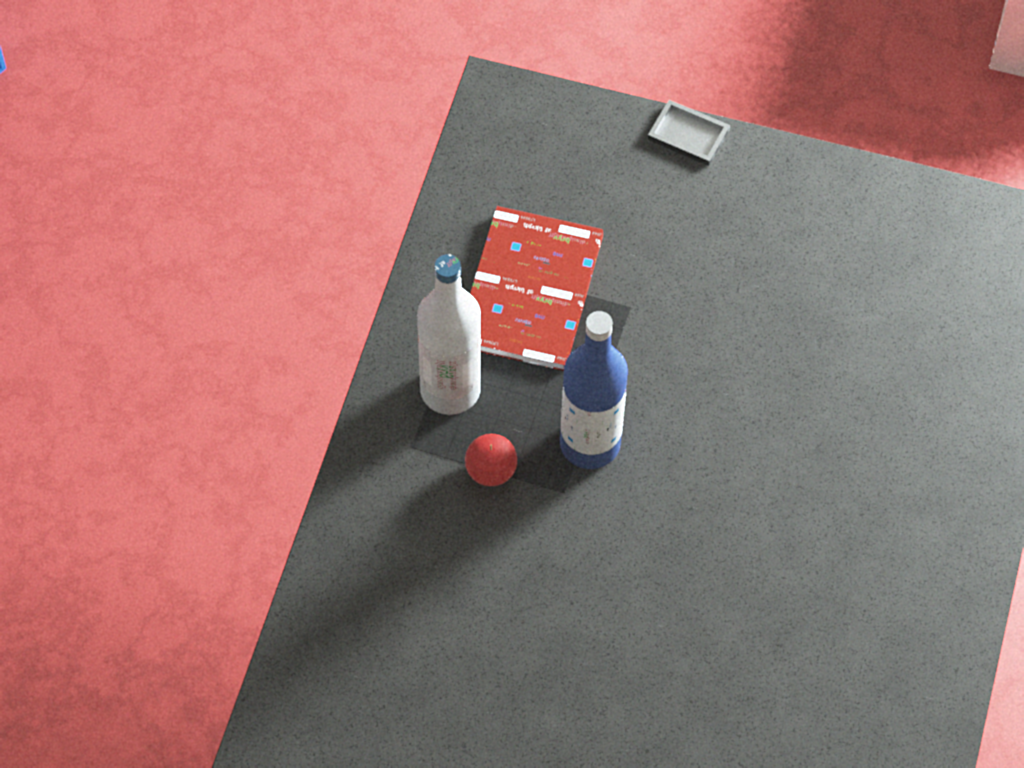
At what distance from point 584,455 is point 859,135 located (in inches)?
48.22

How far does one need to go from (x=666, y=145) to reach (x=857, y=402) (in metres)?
0.449

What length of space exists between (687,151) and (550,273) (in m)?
0.266

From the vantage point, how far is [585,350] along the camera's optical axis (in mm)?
3151

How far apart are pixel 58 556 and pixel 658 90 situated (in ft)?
4.064

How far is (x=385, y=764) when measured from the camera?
3.164 metres

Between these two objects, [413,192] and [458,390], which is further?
[413,192]

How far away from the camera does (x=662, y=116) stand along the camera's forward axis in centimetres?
359.3

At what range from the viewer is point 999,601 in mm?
3273

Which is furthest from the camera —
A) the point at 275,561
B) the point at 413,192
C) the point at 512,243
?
the point at 413,192

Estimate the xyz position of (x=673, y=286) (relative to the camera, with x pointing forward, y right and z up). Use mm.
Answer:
(3482, 210, 127)

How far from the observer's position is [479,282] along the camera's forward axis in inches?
136.29

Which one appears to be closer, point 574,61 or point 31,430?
point 31,430

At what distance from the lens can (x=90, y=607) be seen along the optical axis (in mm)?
3930

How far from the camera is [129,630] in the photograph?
3.913m

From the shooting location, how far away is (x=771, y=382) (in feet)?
11.204

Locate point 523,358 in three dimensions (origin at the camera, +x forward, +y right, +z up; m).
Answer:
(3.422, 0.015, 0.033)
